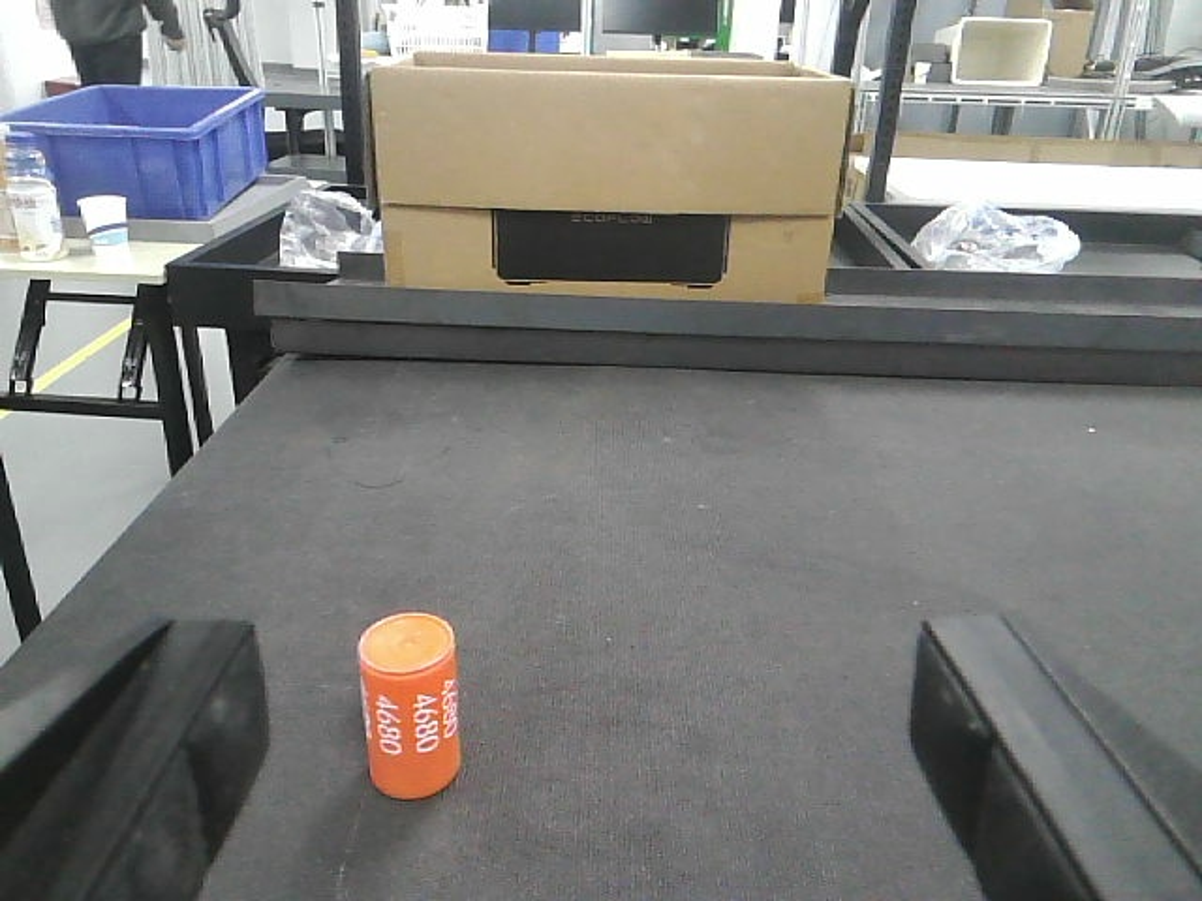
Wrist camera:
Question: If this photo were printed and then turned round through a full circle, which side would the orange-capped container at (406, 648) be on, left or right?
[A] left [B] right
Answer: A

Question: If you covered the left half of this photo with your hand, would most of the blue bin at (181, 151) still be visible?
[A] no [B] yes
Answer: A

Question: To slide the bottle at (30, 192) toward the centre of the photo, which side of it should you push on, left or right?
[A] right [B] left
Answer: B

